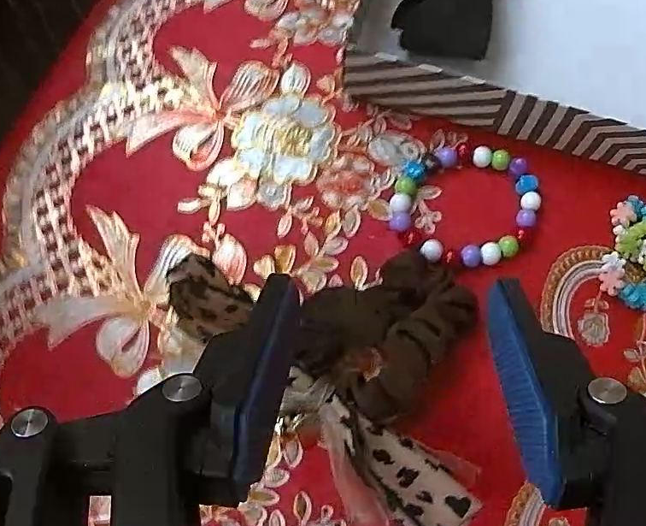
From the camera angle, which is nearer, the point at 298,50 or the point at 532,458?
the point at 532,458

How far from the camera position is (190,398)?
8.2 centimetres

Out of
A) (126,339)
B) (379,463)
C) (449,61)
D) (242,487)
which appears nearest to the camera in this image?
(242,487)

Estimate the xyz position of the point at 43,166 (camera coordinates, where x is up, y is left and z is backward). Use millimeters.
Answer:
(45, 151, -252)

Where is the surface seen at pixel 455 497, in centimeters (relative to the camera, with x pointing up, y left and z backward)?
(-8.1, -4.2, -16.2)

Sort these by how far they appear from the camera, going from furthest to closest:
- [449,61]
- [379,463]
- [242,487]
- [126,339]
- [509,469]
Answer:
[449,61] > [126,339] > [509,469] > [379,463] > [242,487]

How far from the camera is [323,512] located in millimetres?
197

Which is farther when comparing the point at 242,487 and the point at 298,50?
the point at 298,50

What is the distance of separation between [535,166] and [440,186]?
0.170 feet

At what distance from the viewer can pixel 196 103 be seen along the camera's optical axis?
0.861ft

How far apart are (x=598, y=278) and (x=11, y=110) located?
0.452 m

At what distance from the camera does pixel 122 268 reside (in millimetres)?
233

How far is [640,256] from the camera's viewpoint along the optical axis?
21.9 cm

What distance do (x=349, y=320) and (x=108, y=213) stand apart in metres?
0.130

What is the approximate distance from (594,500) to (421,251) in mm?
167

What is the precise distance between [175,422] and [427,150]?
204 mm

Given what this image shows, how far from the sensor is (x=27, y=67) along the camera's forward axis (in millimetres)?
391

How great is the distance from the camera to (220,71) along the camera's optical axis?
0.269 meters

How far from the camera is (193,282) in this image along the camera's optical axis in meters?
0.180

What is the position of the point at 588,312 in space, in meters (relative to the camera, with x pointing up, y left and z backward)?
(-0.027, -0.120, -0.221)

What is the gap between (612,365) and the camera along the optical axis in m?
0.212

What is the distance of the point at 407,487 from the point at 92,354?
0.472 feet

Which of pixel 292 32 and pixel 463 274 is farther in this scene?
pixel 292 32
